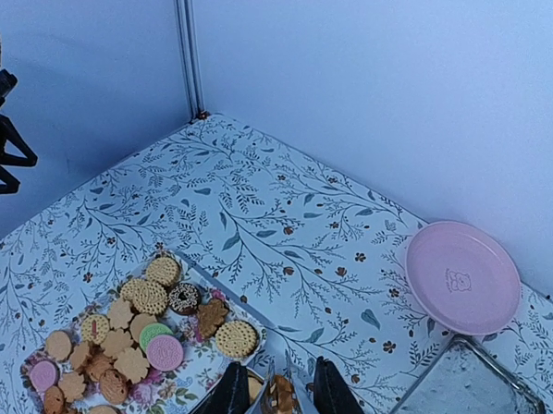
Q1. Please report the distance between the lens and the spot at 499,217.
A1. 402 mm

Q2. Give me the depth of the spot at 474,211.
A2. 431 mm

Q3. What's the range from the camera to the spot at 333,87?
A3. 500 mm

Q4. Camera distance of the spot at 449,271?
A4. 416 mm

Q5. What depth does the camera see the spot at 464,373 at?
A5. 308 mm

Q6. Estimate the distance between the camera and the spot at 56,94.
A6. 495 mm

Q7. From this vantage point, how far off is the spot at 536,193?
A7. 340 mm

